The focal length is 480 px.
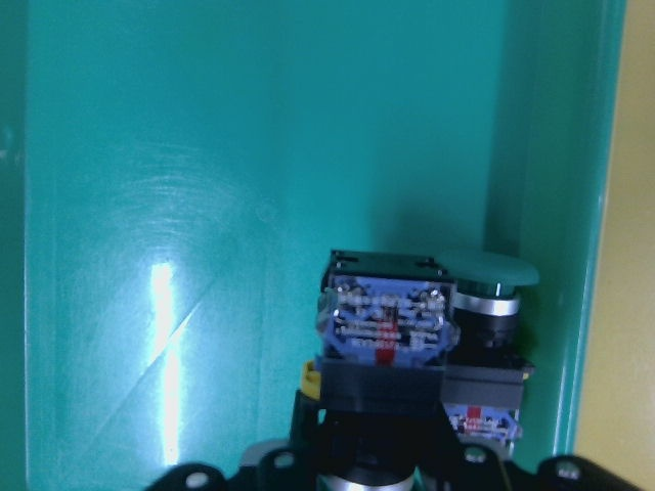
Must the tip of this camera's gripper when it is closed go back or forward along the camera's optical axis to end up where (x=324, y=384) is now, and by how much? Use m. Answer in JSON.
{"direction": "back", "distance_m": 0.026}

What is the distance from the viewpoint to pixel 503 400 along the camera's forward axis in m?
0.173

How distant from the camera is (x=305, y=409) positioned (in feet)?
0.461

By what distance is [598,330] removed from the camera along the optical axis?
0.210m

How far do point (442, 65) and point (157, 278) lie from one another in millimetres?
151

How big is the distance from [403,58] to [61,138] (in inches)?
5.79

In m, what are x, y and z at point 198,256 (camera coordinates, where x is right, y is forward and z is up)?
(-0.057, 0.205, -0.005)

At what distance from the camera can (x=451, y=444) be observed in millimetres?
119

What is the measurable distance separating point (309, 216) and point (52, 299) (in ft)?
0.386

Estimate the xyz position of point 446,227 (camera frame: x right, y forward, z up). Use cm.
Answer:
(5.0, 20.3, 0.8)

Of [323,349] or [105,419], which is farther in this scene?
[105,419]

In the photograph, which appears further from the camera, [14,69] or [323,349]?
[14,69]

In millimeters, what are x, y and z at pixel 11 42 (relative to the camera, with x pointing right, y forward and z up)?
(-131, 195, 84)

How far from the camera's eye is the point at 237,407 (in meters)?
0.211

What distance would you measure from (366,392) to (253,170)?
109 millimetres

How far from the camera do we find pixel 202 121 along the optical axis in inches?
7.86

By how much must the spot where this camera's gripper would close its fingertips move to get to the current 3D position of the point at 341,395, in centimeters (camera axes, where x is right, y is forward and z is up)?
(-0.8, -2.6, 1.5)

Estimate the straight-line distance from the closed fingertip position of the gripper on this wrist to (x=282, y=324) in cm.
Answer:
6.2

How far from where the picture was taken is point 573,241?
178 mm

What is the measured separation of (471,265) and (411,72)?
84mm

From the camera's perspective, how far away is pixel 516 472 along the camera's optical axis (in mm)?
112

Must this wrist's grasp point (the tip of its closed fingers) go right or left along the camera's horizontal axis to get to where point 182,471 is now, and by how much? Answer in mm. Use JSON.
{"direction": "left", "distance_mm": 44}

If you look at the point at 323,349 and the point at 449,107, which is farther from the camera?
the point at 449,107

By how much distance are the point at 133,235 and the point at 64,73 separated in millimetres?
73

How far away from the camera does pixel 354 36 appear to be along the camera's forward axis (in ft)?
0.644
